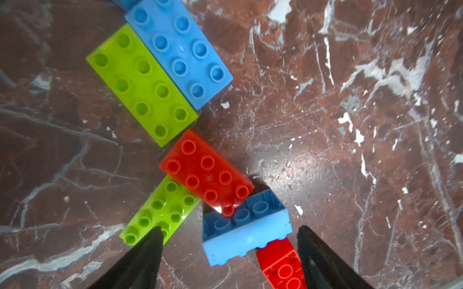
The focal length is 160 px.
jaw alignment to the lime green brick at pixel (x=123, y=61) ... left by 63 mm and up by 85 mm
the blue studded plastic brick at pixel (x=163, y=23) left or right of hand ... left
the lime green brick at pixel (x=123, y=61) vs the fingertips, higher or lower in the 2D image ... higher
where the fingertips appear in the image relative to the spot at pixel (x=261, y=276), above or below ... above
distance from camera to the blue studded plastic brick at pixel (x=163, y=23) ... 95 mm
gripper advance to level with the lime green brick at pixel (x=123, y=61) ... 43 mm
